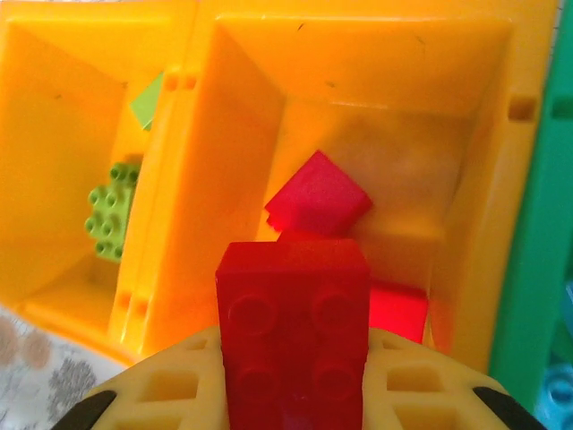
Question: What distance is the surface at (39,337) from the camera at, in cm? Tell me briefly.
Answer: The depth is 26.0 cm.

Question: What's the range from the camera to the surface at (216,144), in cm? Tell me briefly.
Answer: It's 15.4 cm away.

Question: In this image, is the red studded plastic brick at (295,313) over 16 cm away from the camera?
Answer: No.

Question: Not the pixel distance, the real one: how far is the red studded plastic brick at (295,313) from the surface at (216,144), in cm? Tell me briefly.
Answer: They're about 10.3 cm apart.

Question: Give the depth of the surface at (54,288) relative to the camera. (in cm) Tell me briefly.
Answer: Roughly 22.6 cm.

